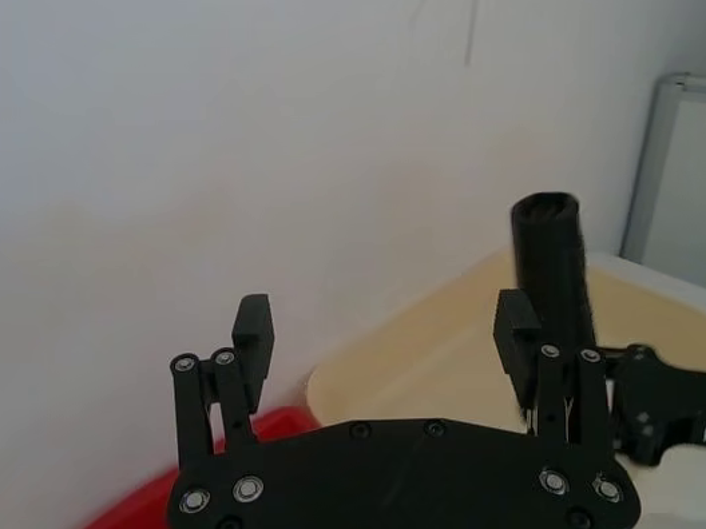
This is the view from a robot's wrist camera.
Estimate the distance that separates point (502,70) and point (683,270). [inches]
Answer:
23.4 inches
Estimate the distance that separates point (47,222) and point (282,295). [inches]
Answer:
7.4 inches
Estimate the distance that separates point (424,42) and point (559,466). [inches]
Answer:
15.7 inches
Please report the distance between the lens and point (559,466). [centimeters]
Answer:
11.0 centimeters
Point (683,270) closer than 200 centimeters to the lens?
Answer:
Yes
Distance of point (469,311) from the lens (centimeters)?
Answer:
62.7 centimeters
